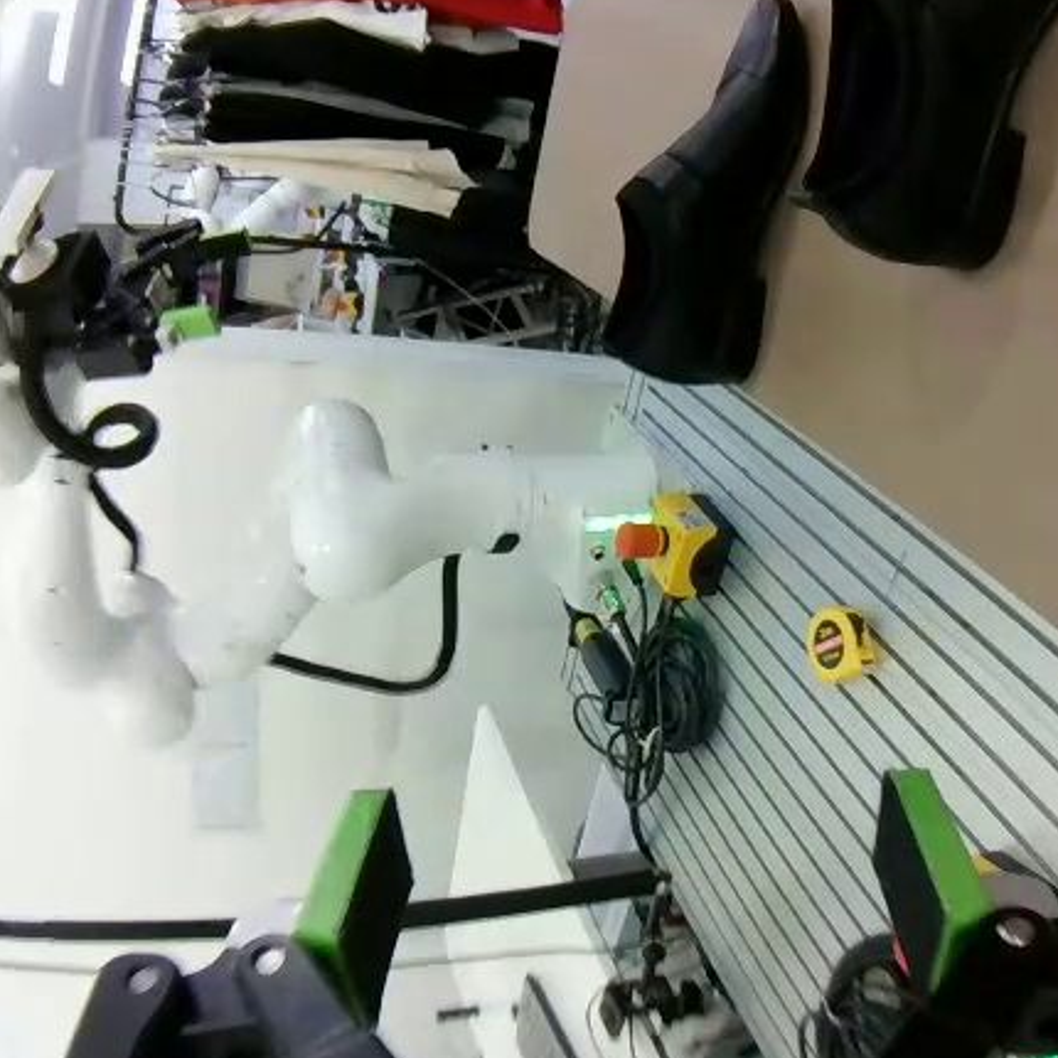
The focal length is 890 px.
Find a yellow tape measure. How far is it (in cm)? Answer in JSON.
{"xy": [840, 648], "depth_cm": 68.5}
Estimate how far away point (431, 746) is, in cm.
238.5
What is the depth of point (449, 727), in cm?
238.4
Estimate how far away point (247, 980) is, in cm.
8.7
